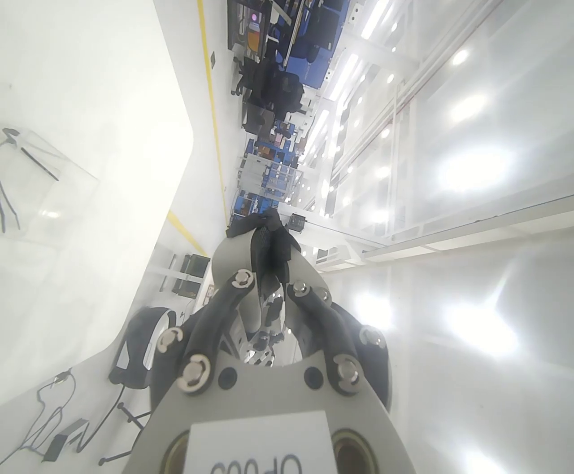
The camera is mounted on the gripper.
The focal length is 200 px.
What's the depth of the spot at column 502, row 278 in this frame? Around 325.3 centimetres.
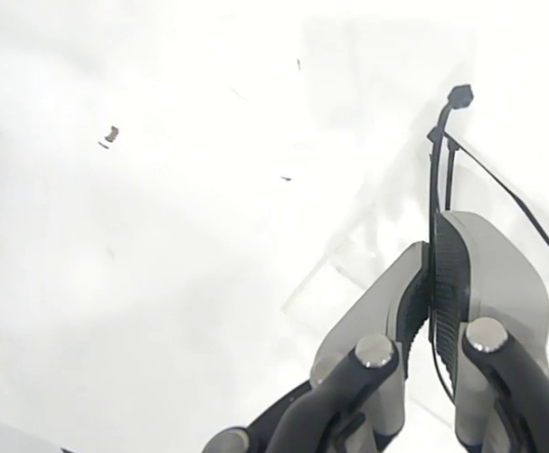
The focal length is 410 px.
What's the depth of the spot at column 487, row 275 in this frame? Around 9.0 centimetres.
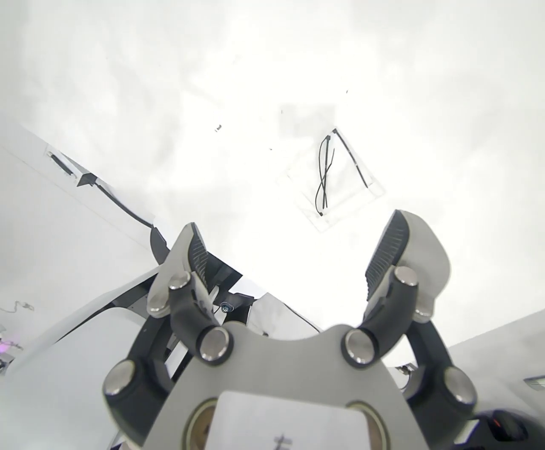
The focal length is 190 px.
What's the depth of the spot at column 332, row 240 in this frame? Around 29.8 centimetres.
